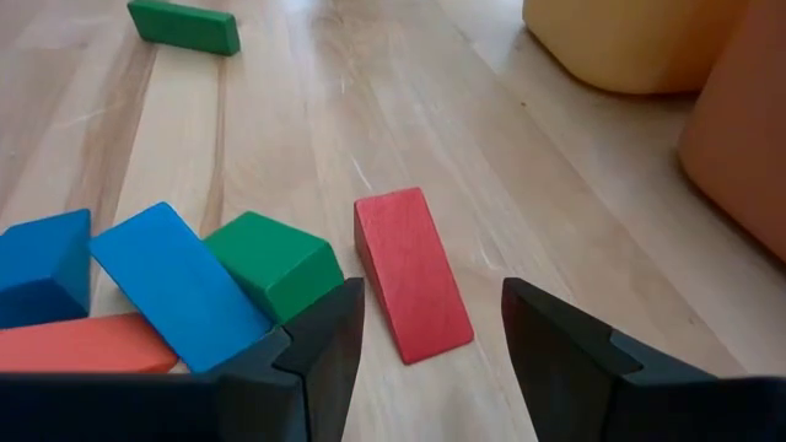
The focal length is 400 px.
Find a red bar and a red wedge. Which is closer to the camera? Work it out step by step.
Red bar: pixel (80, 344), depth ~ 12.1 cm
Red wedge: pixel (412, 273), depth ~ 15.2 cm
Compare the depths: 12.1 < 15.2
Answer: red bar
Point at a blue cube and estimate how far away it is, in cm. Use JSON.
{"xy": [44, 267], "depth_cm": 13.5}
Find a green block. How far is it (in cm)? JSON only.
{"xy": [276, 265], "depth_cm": 14.2}
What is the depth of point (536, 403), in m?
0.085
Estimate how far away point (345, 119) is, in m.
0.241
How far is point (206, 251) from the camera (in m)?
0.148
